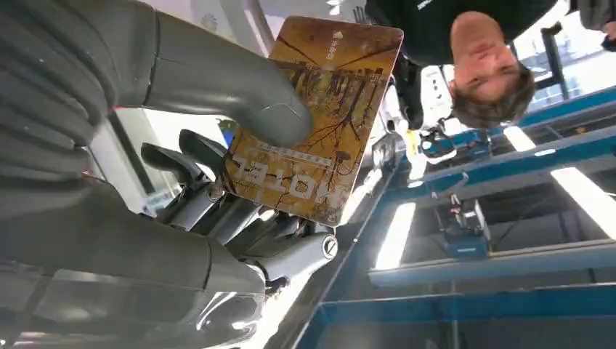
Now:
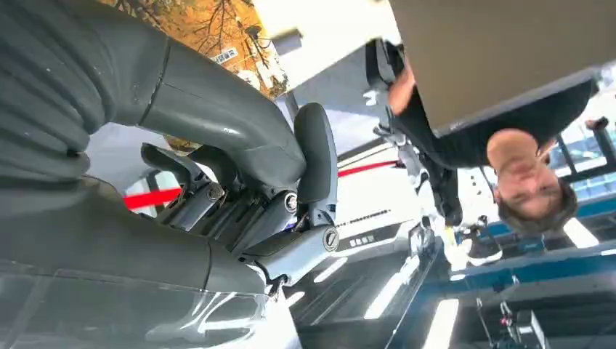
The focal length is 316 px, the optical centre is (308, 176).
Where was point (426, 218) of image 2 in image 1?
[390, 123]
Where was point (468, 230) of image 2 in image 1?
[427, 133]
